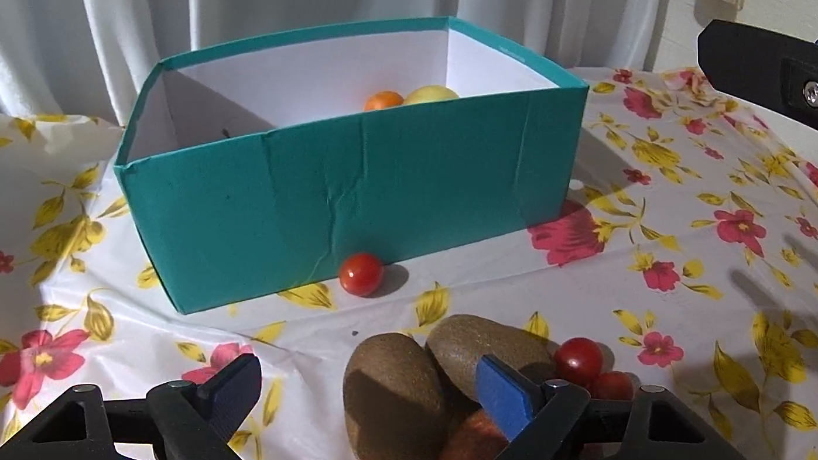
How about the cherry tomato, does it exceed 11 mm across?
Answer:
Yes.
From this vantage point, how far off is the floral tablecloth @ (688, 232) in mm? No need to be exact. Digits only.
Answer:
297
Estimate the camera's range to the teal box. Give it in mm. No need to be exact. Digits only.
Answer:
235
